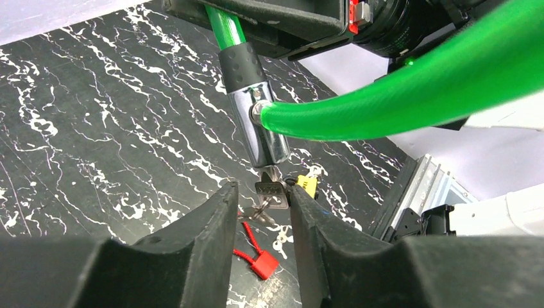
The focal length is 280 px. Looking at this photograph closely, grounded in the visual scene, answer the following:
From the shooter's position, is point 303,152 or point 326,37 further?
point 303,152

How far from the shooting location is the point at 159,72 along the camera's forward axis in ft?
1.829

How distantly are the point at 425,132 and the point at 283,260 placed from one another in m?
0.482

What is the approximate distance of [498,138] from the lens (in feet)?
1.924

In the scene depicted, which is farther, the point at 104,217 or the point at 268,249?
the point at 268,249

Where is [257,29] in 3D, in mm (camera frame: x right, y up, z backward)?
(-5, 67, -146)

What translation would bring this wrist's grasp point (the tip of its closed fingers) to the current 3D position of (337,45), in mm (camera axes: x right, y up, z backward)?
(44, 82, -12)

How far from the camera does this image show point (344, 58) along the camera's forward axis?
68.1cm

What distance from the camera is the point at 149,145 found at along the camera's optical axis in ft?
1.562

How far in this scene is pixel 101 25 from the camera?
56.5 cm

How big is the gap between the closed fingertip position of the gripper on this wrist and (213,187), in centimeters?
34.3

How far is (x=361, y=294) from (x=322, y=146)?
568mm

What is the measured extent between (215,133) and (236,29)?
41.7 centimetres

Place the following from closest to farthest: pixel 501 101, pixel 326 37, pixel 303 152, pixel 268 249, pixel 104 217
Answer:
pixel 501 101
pixel 326 37
pixel 104 217
pixel 268 249
pixel 303 152

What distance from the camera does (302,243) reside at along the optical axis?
0.103 meters

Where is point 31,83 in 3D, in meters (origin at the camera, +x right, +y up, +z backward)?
(-0.393, 0.122, -0.458)

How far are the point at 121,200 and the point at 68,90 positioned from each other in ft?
0.743

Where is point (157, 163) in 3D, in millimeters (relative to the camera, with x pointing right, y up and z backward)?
(-184, -11, -465)

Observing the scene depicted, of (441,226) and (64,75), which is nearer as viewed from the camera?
(441,226)

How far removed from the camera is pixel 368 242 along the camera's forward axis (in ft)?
0.237

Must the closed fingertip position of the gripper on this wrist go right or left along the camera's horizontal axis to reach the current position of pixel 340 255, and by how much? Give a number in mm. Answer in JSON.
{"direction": "right", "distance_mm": 17}

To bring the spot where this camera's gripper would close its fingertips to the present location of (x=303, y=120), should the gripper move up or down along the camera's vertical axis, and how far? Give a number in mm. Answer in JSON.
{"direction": "up", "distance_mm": 28}

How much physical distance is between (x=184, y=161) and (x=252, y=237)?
175mm

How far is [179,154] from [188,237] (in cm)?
43.1

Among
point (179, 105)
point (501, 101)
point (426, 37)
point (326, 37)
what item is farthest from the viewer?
point (179, 105)

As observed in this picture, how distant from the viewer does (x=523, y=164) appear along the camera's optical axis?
589 millimetres

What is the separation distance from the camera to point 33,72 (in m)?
0.469
